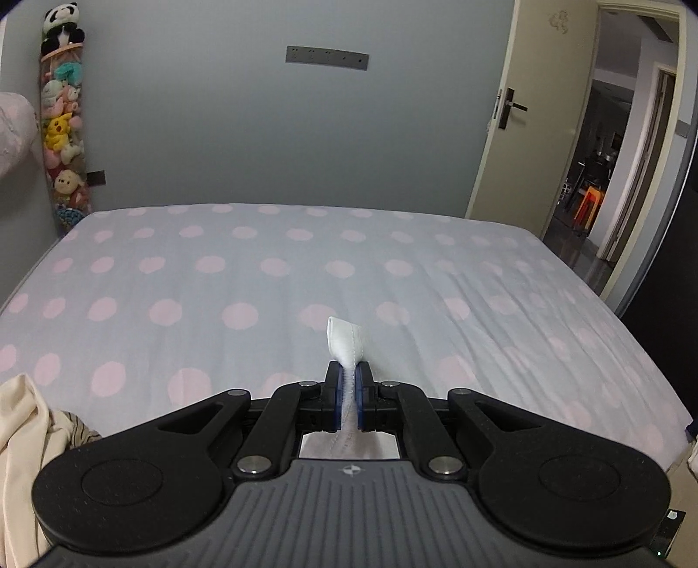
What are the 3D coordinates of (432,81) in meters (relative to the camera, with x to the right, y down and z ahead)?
(0.448, -1.144, 1.469)

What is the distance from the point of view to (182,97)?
1.265 metres

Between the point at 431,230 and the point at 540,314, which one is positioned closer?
the point at 540,314

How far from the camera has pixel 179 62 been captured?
3.761 ft

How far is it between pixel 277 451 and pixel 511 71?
207.4cm

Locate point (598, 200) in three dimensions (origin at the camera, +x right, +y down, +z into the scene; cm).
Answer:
(271.5, -99.4, 270.5)

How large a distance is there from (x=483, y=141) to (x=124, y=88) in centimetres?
205.3

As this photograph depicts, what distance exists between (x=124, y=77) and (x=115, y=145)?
1.269 ft

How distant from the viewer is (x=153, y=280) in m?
0.611

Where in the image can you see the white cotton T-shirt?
(345, 345)

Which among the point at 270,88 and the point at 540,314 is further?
the point at 270,88

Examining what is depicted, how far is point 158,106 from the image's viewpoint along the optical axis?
1250mm

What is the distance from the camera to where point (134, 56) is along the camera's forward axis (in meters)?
1.037

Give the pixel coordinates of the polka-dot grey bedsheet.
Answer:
(262, 271)

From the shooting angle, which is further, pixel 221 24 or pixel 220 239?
pixel 221 24

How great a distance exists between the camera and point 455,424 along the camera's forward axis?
86mm

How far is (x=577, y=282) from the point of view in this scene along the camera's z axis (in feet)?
2.968

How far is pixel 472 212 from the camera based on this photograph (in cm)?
190.8

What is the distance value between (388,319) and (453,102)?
153.3cm
